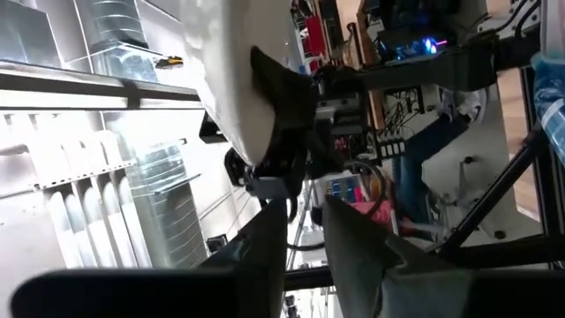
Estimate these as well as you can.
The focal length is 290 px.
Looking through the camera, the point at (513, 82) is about 0.586 m away.
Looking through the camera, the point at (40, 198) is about 1.648 m away.
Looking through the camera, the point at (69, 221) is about 1.742 m away.
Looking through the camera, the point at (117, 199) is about 2.009 m away.
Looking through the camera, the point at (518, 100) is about 0.582 m away.
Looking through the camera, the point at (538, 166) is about 0.531 m away.
